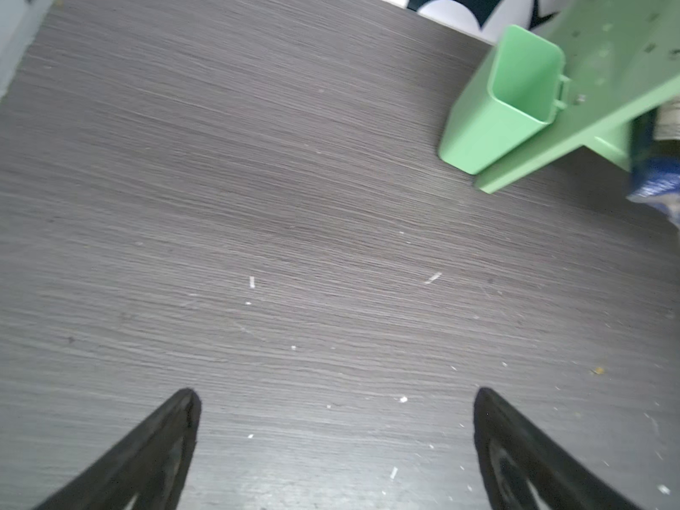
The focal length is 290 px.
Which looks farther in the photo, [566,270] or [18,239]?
[566,270]

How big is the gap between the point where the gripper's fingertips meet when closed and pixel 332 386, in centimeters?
17.9

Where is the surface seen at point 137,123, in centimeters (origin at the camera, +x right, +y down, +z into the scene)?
(-19.8, -12.0, 26.7)

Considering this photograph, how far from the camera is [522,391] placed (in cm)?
30.9

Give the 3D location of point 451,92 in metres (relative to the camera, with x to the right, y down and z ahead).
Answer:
(0.145, -0.199, 0.368)

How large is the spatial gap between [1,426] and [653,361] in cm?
64.7

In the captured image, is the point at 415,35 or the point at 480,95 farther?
the point at 415,35

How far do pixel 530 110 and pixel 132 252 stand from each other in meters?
0.396

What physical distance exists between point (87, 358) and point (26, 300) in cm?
6.5

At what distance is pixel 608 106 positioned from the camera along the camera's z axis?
21.0 cm

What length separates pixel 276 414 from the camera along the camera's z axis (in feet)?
0.817

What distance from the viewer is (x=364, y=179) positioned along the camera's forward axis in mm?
314

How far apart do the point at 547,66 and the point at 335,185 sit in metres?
0.233

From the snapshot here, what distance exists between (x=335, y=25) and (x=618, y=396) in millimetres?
529

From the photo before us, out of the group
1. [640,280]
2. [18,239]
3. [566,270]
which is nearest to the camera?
[18,239]

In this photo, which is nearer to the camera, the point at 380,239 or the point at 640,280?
the point at 380,239

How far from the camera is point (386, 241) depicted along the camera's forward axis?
0.306 metres

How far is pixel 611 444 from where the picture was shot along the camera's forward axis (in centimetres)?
32.2

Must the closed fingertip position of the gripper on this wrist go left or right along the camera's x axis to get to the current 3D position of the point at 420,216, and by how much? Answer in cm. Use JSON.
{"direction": "right", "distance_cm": 9.4}

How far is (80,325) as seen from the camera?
0.228m

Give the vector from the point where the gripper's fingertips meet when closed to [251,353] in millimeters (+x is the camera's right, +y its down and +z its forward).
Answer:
(-75, 34, 158)

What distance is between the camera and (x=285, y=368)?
25.7 centimetres

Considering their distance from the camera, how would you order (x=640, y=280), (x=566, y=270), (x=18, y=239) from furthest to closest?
(x=640, y=280) > (x=566, y=270) > (x=18, y=239)

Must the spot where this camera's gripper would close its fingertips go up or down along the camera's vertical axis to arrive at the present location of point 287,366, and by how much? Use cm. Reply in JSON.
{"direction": "down", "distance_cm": 4.6}

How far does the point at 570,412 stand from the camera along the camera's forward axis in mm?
318

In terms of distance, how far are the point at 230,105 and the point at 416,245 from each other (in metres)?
0.244

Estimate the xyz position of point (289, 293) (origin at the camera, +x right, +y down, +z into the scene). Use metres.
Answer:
(-0.048, 0.034, 0.271)
